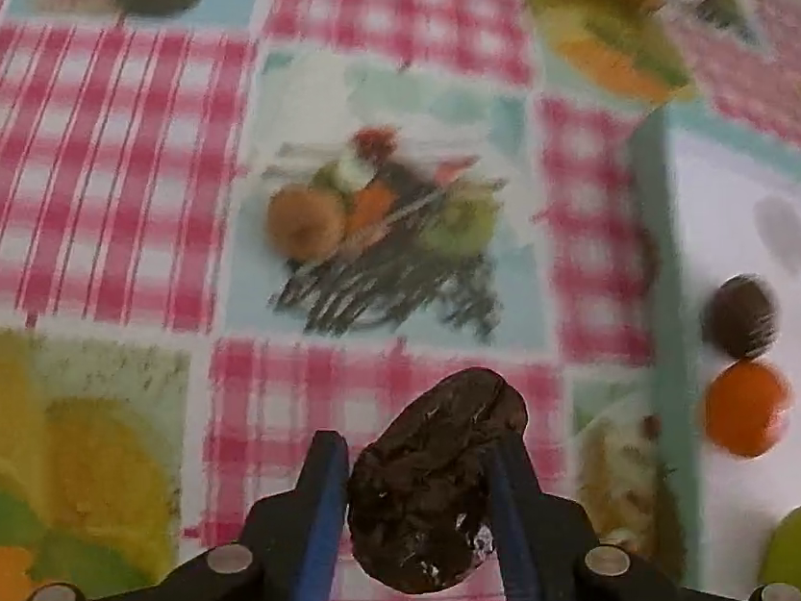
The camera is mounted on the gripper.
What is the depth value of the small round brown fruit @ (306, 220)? 18.3cm
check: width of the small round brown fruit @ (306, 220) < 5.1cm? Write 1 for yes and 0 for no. 1
